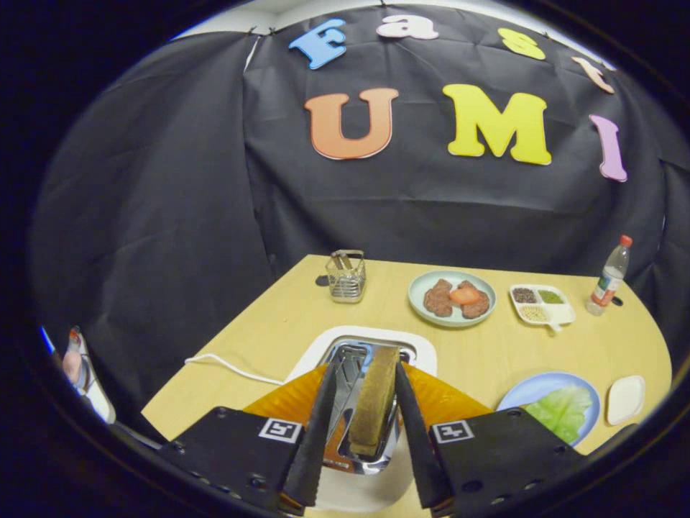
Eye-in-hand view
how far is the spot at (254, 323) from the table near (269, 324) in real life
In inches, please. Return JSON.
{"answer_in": 1.4}

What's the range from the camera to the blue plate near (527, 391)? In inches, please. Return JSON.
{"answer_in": 8.1}

